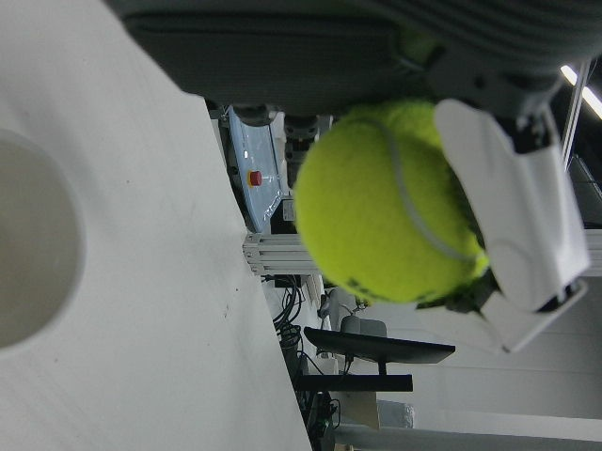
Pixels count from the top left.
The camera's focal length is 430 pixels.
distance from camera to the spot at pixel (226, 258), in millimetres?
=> 616 millimetres.
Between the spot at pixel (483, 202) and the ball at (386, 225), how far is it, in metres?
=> 0.026 metres.
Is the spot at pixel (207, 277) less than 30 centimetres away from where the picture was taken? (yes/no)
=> No.
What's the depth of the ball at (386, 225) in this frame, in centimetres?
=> 11.4 centimetres.
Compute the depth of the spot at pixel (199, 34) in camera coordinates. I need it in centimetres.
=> 7.9 centimetres.
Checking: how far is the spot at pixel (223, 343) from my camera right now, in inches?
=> 23.6 inches.
